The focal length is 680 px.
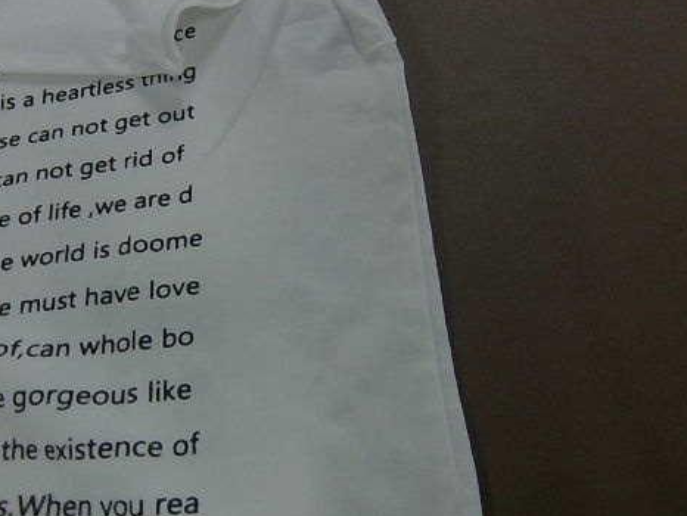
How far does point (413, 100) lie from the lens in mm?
321

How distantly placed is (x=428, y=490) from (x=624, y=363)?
90 millimetres

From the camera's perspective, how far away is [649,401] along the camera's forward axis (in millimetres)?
263

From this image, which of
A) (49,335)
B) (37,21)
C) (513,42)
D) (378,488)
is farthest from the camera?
(37,21)

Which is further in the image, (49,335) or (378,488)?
(49,335)

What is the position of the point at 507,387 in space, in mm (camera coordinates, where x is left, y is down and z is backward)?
(-64, 50, -270)

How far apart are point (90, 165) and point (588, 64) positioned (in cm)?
23.9

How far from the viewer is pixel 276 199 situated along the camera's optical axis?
0.307 m

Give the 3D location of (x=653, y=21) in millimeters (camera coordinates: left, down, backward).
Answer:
(-143, -109, -321)

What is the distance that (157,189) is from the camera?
316 mm

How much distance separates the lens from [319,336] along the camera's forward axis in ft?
0.928

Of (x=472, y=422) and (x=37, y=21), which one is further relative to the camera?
(x=37, y=21)

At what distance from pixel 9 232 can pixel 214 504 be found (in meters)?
0.162

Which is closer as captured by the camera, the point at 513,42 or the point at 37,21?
the point at 513,42

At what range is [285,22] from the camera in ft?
1.117

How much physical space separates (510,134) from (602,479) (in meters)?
0.147

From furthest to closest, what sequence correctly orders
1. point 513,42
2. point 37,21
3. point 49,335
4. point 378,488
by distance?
point 37,21, point 513,42, point 49,335, point 378,488

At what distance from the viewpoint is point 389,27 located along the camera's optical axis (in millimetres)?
326

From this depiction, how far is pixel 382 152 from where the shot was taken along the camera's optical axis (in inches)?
12.14

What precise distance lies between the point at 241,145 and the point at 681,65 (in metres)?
0.202

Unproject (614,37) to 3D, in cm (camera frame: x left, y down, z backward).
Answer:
(-12.4, -10.2, -32.0)

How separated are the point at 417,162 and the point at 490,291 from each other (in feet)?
0.214

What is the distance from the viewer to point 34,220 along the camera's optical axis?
12.47 inches
